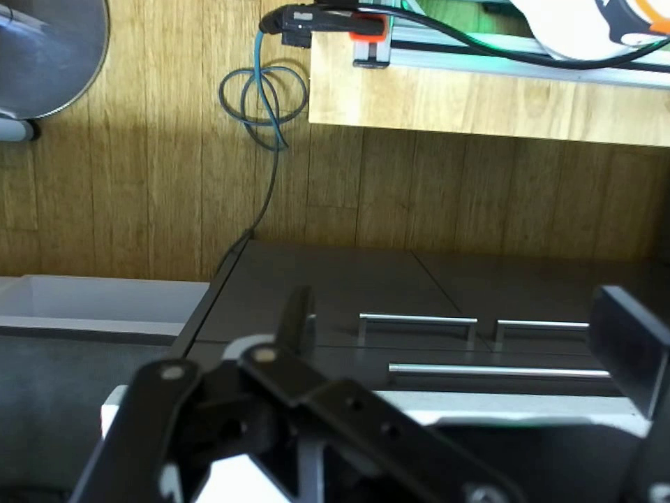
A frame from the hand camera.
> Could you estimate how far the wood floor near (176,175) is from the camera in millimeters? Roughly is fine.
1325
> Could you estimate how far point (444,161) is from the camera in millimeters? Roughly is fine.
1331
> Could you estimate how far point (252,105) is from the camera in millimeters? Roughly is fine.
1291
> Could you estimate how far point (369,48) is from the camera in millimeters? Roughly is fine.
542
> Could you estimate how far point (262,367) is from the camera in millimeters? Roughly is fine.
112
